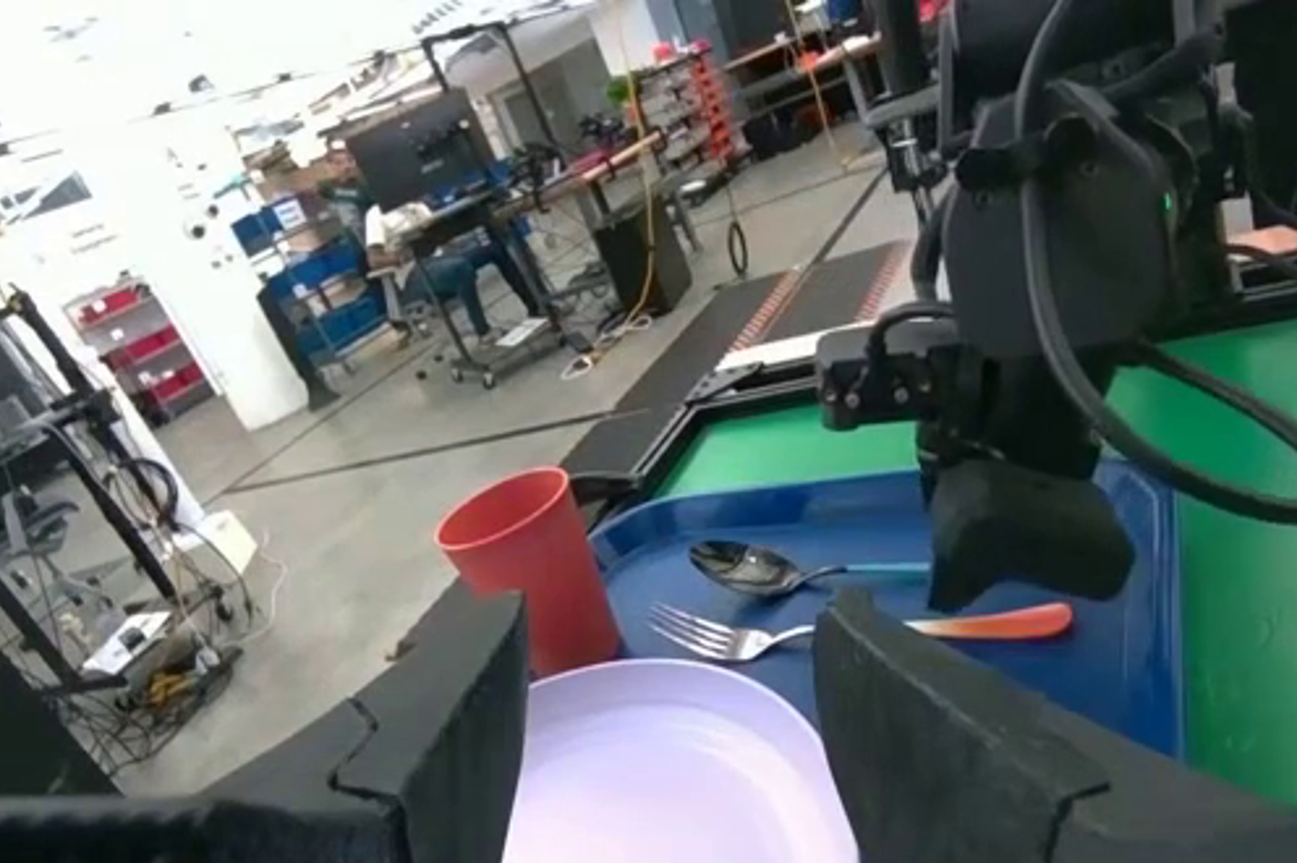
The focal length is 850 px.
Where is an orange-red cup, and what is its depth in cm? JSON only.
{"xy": [513, 545], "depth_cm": 45.1}
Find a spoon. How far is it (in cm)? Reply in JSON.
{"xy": [746, 566], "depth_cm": 51.3}
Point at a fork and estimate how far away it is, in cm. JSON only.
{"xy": [723, 642], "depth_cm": 47.8}
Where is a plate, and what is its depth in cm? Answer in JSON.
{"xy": [681, 838], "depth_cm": 36.4}
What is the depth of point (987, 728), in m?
0.07
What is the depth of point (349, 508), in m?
3.81
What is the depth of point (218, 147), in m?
5.14
